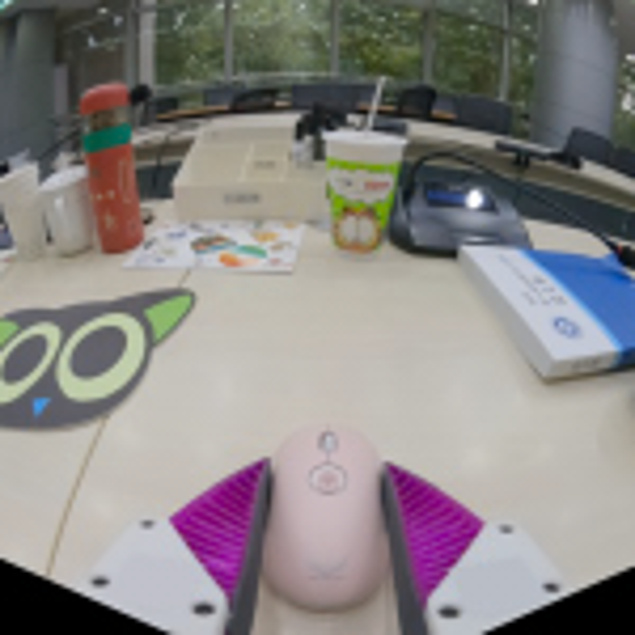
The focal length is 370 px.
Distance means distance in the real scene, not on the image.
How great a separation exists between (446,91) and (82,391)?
5.528 meters

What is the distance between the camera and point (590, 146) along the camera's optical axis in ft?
7.716

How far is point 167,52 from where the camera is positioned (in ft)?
12.046

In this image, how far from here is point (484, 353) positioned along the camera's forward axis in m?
0.285

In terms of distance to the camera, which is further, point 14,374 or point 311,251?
point 311,251

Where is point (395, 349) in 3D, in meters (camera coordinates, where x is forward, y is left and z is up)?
(0.289, -0.062, -0.025)

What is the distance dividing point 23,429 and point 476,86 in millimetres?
5794

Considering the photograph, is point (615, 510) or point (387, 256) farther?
point (387, 256)

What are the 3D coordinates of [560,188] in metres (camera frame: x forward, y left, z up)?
(1.397, -1.146, 0.624)

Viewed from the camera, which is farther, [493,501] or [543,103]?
[543,103]

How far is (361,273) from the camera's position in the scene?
0.387 m

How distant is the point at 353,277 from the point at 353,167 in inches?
4.45

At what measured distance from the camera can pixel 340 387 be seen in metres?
0.254

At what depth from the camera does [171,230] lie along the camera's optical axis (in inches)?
18.88

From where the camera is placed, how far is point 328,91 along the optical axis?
2200 millimetres

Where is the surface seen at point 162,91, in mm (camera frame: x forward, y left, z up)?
(3995, 2105, 3081)

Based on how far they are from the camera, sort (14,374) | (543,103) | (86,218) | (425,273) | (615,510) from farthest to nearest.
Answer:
(543,103), (86,218), (425,273), (14,374), (615,510)

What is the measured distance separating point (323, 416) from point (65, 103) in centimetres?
590.3

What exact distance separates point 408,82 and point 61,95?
492.0cm

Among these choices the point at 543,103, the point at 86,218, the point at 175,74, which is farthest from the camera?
the point at 175,74

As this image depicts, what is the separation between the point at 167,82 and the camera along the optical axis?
3.933 metres

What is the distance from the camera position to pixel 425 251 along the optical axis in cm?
42.4

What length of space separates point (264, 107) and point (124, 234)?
7.884 feet
